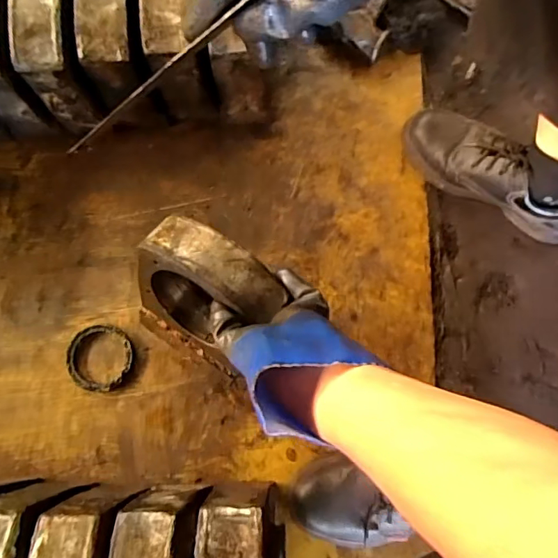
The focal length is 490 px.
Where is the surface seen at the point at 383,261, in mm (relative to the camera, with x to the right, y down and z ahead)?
(147, -25, 694)

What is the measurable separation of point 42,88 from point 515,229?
66.2 centimetres

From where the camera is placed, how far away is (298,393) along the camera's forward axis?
0.386 metres

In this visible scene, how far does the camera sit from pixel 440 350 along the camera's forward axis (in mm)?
672

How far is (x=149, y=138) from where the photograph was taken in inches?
28.89

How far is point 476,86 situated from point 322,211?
318mm

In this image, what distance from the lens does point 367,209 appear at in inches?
27.87

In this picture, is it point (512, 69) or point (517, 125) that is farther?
point (517, 125)

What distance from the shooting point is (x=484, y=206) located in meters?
0.715

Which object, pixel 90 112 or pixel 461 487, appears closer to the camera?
pixel 461 487

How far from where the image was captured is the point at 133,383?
2.173 ft

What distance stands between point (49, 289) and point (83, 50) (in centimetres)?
32.0

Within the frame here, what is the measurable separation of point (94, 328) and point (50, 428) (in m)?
0.144

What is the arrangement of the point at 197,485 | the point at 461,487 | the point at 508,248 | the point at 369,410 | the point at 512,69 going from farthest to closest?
the point at 508,248 → the point at 197,485 → the point at 512,69 → the point at 369,410 → the point at 461,487

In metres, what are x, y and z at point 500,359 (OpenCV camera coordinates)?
(0.299, 0.108, 0.664)

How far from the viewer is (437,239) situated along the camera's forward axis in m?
0.700

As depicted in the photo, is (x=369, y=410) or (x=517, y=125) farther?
(x=517, y=125)

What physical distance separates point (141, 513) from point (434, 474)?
0.327 meters

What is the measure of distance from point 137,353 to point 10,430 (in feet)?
0.644

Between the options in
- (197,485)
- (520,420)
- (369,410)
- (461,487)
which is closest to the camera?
(461,487)

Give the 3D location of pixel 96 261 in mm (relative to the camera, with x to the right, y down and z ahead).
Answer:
(-260, -24, 701)

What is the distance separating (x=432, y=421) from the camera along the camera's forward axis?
289 mm

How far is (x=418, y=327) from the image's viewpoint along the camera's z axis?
67.6cm
